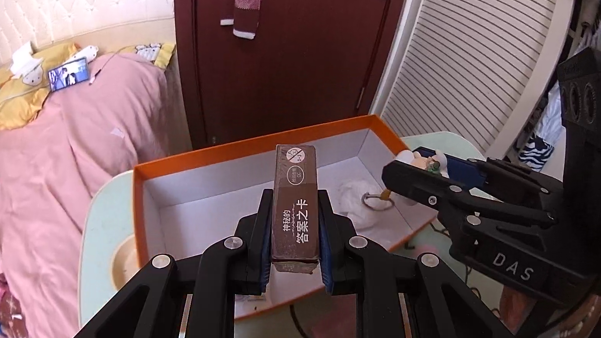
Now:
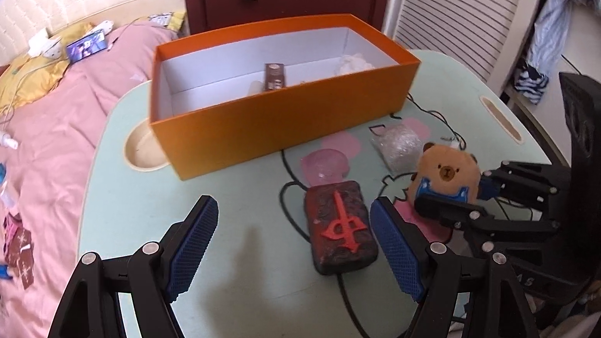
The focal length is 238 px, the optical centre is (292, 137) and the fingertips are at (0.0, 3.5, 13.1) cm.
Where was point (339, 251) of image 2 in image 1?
out of view
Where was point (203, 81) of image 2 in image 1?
[194, 196]
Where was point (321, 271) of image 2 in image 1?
out of view
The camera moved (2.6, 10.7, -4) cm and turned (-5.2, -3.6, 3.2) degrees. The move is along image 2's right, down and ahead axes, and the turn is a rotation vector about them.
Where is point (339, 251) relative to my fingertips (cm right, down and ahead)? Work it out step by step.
In image 1: out of view, so can't triangulate
Estimated depth ≈ 12.3 cm
Right of the camera ≈ 2.7 cm
Down from the camera ≈ 6.6 cm
Offset = (right, down, depth) − fingertips = (2.7, 6.6, 12.3) − (0.0, 3.5, 13.1) = (2.7, 3.1, -0.8) cm
Is that point where the fingertips would close? no
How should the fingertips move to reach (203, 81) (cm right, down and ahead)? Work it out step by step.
In image 1: (194, 196)
Lens distortion: too large to triangulate
Estimated depth ≈ 25.8 cm
Right of the camera ≈ -10.4 cm
Down from the camera ≈ -6.5 cm
Offset = (right, down, depth) − fingertips = (-10.4, -6.5, 25.8) − (0.0, 3.5, 13.1) = (-10.4, -10.0, 12.7) cm
Is that point where the fingertips would close? no
